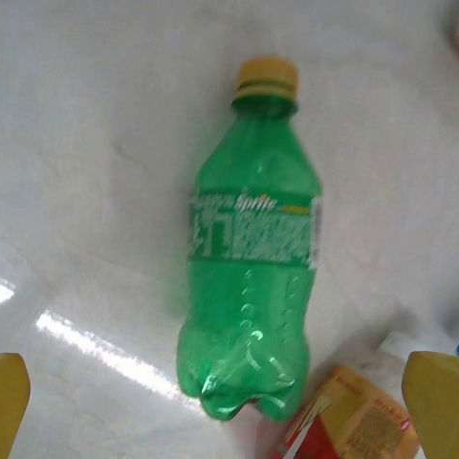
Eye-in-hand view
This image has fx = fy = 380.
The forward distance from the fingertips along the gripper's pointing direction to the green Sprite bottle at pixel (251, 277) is 6.1 cm.
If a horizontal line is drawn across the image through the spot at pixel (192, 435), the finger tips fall above it.
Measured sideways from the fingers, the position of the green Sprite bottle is 1.5 cm right.
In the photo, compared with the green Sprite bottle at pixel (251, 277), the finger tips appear lower.
